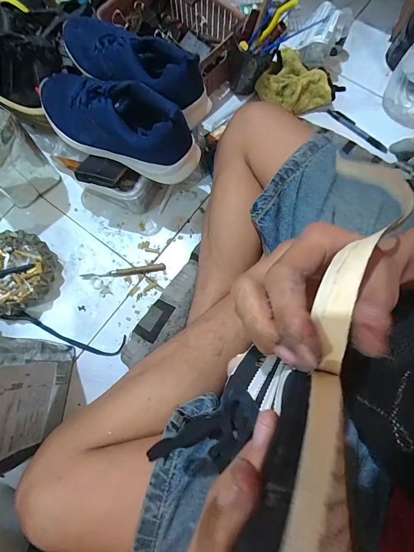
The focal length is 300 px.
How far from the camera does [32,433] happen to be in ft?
1.403

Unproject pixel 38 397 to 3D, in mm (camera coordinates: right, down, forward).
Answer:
(-242, 174, 436)

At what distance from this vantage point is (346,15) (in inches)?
23.17

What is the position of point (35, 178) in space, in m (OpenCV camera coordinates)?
(-0.338, -0.192, 0.603)

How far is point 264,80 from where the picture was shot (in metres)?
0.585

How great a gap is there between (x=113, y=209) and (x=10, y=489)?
0.492 metres

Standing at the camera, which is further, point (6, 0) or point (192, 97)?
point (6, 0)

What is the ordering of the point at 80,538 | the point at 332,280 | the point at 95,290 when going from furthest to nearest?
the point at 95,290, the point at 80,538, the point at 332,280

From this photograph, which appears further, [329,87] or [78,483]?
[329,87]

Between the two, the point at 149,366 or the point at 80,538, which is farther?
the point at 149,366

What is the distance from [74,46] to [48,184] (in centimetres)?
24.5

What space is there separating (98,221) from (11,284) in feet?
0.615

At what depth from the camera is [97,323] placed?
54.2 cm

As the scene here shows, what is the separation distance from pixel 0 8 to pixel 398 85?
0.757 metres

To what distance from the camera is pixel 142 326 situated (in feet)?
1.626

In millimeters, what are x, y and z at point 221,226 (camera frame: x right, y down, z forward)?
(22, -75, 459)

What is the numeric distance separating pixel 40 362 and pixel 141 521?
0.255m

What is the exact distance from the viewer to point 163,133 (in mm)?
407

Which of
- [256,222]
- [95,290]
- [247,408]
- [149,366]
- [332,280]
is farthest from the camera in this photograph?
[95,290]

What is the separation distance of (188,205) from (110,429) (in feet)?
1.343

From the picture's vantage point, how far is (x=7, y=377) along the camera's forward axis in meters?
0.369

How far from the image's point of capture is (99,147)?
472 mm

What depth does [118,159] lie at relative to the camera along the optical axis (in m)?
0.480
